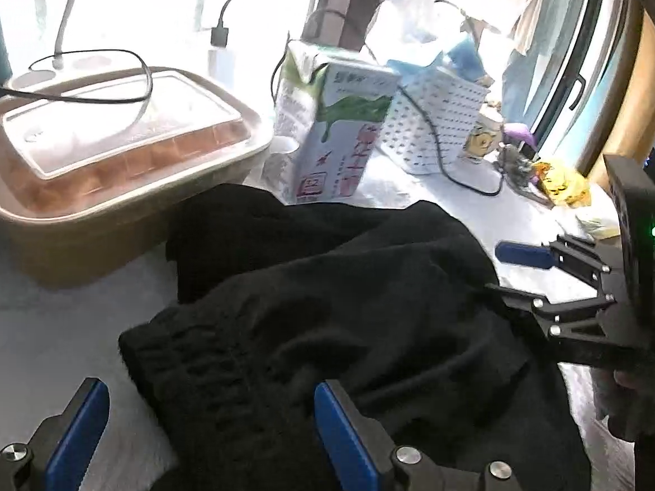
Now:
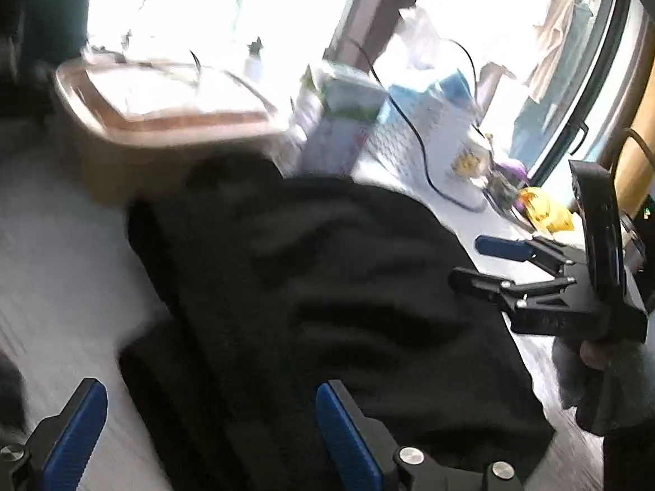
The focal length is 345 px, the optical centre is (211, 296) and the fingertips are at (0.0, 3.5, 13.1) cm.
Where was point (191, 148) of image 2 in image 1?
[153, 198]
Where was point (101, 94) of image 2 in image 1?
[18, 150]
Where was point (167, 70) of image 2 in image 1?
[105, 89]
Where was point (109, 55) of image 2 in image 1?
[36, 77]
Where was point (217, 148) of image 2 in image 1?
[188, 188]
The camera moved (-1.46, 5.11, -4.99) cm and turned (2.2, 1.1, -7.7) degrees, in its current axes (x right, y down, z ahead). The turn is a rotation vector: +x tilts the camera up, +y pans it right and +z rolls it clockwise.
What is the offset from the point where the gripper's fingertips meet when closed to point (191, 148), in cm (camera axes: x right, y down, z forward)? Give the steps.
Match in image 1: (153, 198)
Lens distortion: too large to triangulate
Estimated depth ≈ 19.0 cm
Right of the camera ≈ -1.2 cm
Down from the camera ≈ -8.7 cm
From the fingertips = (right, down, depth) - fingertips = (-1.2, -8.7, 19.0) - (0.0, 3.5, 13.1) = (-1.2, -12.2, 5.9) cm
Between the fingers? no
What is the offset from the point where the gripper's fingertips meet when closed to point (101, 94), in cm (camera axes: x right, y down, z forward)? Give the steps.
Match in image 1: (18, 150)
Lens distortion: too large to triangulate
Estimated depth ≈ 18.0 cm
Right of the camera ≈ -6.9 cm
Down from the camera ≈ -12.6 cm
From the fingertips = (right, down, depth) - fingertips = (-6.9, -12.6, 18.0) - (0.0, 3.5, 13.1) = (-6.9, -16.1, 4.9) cm
Between the fingers? no
